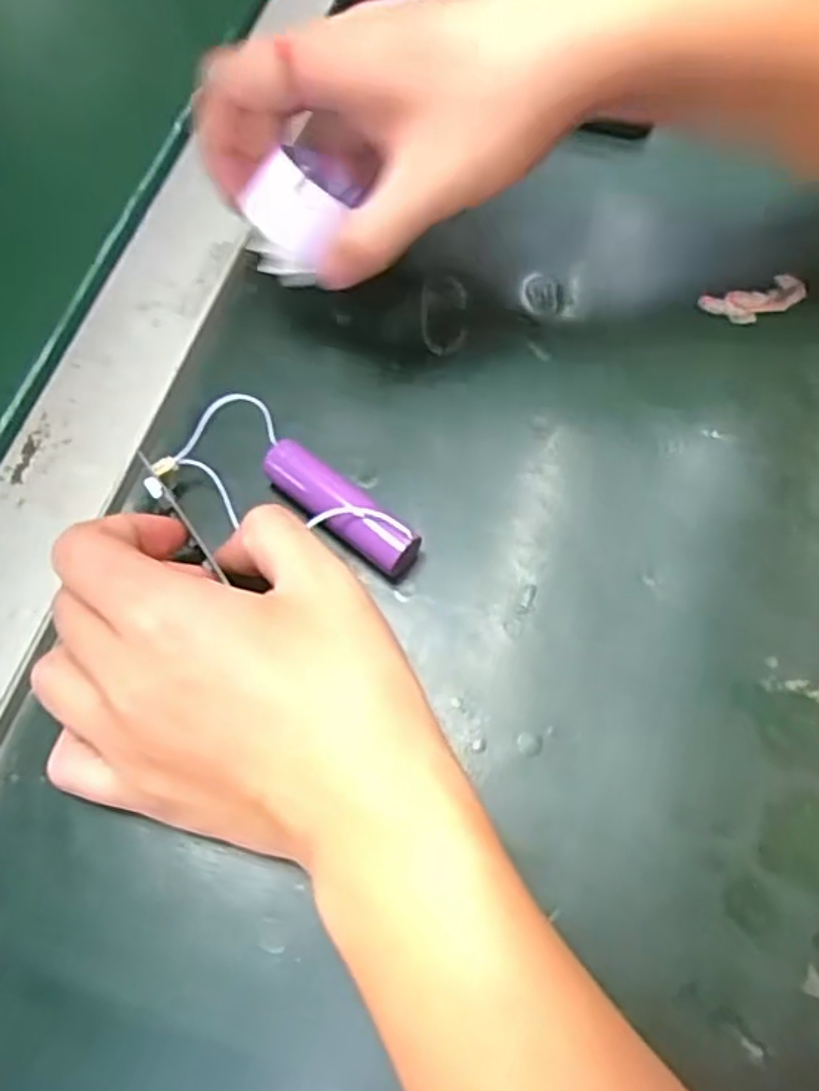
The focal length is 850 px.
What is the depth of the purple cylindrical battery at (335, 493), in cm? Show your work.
Edge pixels: (268, 450), (412, 564)
True span ≈ 6.8 cm
Span in the image = sqrt((412 - 268)^2 + (564 - 450)^2) = 184 px
Distance = focal length * true span / span in the image = 850 * 6.8 / 184 = 31.4 cm
